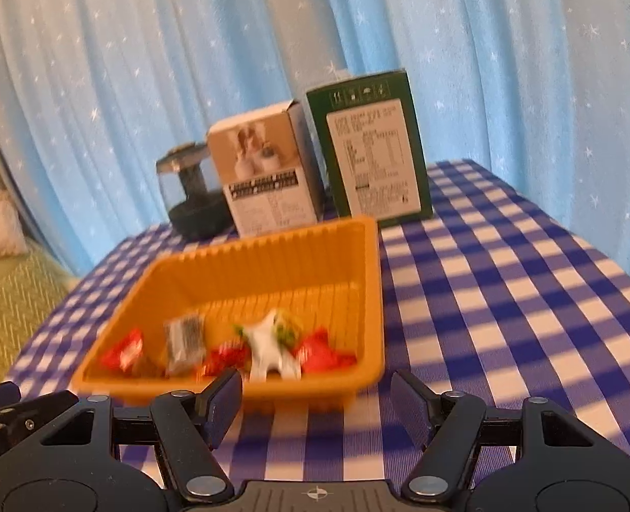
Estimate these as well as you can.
the surface at (566, 13) depth estimate (cm) = 50.7
dist the surface at (168, 120) to the surface at (566, 13) (cm) = 96.2
depth gap the surface at (11, 154) vs the surface at (361, 52) (cm) = 35.4
the surface at (168, 120) observed depth (cm) = 90.0
estimated 3D distance, the surface at (352, 350) to the surface at (444, 182) (cm) = 40.5
camera range to the surface at (352, 350) (cm) = 32.3
